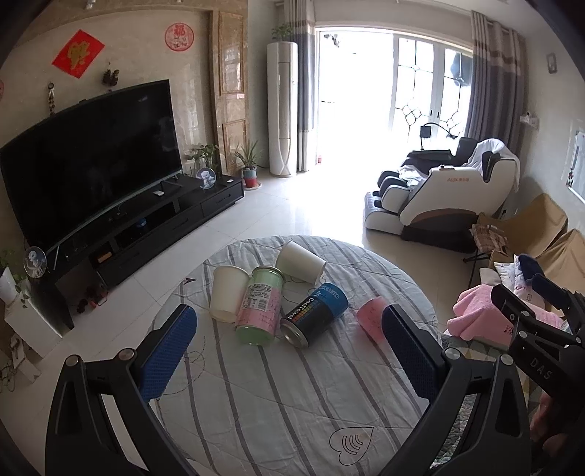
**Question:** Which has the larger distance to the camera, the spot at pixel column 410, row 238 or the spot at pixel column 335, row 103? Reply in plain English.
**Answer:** Depth comparison of the spot at pixel column 410, row 238 and the spot at pixel column 335, row 103: the farther is the spot at pixel column 335, row 103.

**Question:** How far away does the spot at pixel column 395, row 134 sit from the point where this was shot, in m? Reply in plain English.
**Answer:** In this image, the depth of the spot at pixel column 395, row 134 is roughly 2.29 m.

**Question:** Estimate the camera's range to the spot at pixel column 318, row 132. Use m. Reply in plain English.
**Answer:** Relative to the camera, the spot at pixel column 318, row 132 sits at a depth of 2.85 m.

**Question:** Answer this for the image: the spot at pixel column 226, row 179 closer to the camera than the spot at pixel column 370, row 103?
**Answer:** Yes.

